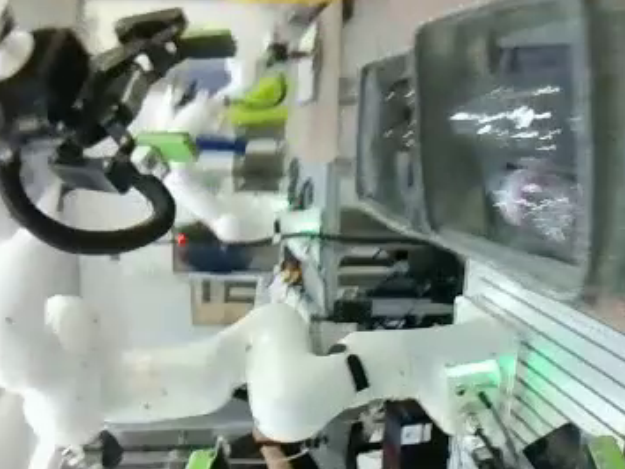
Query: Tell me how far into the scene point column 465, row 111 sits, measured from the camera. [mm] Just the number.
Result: 652
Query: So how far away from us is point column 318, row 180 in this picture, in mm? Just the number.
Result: 2324
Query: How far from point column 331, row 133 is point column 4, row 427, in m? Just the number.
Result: 2.598
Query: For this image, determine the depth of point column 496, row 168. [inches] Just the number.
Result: 25.3
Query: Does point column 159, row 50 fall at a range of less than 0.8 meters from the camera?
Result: Yes
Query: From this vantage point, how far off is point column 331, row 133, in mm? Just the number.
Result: 2210
